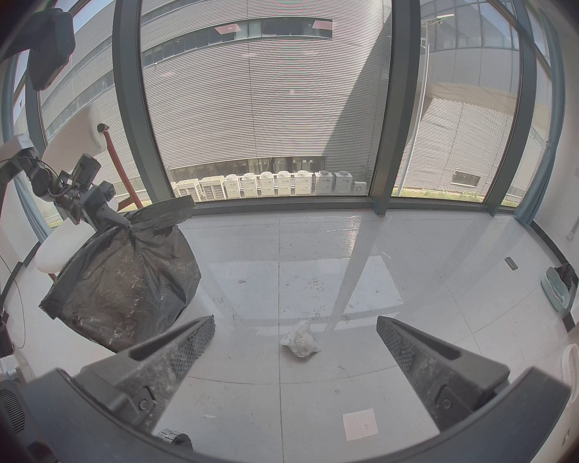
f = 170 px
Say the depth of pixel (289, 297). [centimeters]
64.9
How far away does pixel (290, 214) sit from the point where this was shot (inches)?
41.2
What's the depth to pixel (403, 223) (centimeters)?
90.8
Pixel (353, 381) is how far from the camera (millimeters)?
387
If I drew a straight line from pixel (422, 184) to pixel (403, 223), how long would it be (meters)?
0.374
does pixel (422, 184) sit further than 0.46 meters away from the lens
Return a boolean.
True
